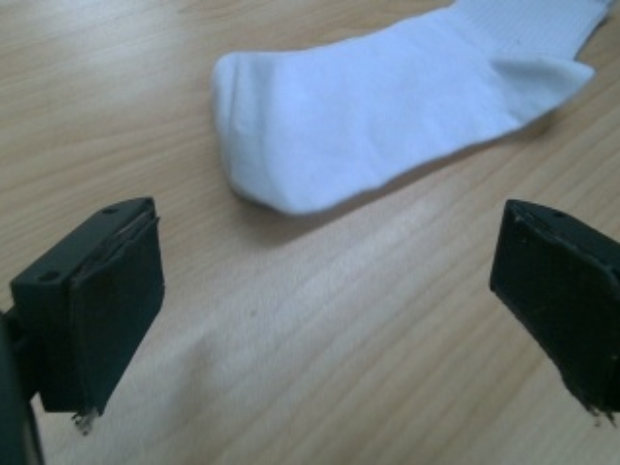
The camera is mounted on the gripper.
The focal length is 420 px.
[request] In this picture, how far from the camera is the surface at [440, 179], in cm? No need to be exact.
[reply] 19
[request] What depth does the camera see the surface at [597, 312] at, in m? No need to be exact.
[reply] 0.07
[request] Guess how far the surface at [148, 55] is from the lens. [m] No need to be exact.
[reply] 0.20
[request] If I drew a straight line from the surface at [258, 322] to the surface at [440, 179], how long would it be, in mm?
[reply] 102
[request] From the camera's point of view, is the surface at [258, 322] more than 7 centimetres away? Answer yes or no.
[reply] yes
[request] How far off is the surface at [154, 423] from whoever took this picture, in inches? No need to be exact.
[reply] 5
